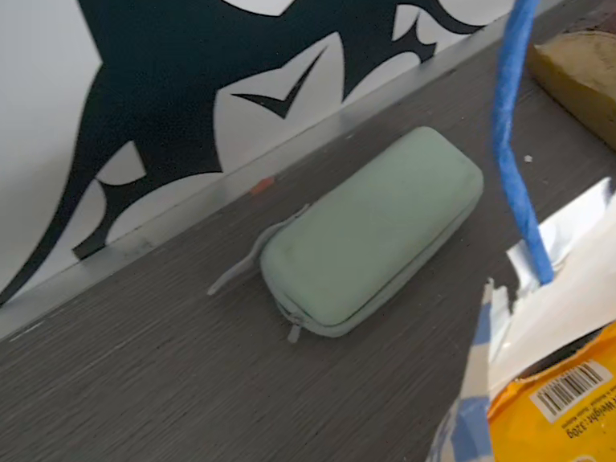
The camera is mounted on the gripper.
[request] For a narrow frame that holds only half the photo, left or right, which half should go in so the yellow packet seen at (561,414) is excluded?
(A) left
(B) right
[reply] A
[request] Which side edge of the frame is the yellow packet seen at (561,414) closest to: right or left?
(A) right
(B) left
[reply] A
